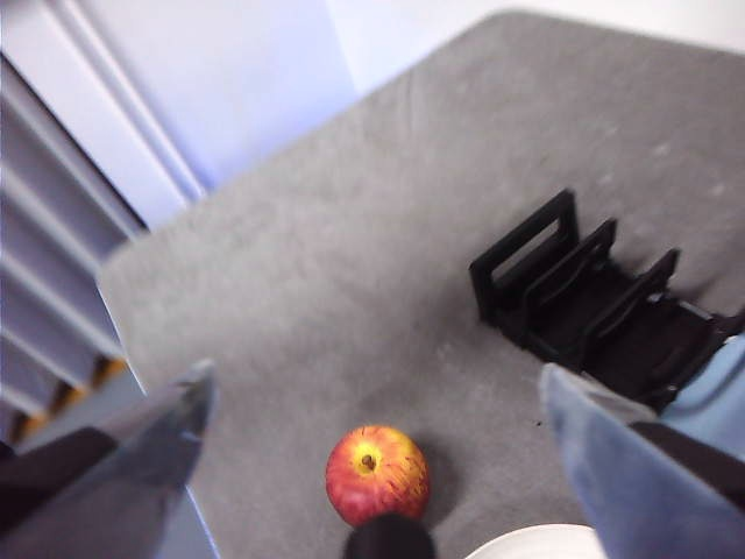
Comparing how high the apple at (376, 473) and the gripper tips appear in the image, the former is lower.
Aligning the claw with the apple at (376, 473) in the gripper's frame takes 0.3cm to the left and 17.8cm down.
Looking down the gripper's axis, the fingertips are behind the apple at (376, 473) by 16.7cm.
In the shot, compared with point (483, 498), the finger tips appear higher.
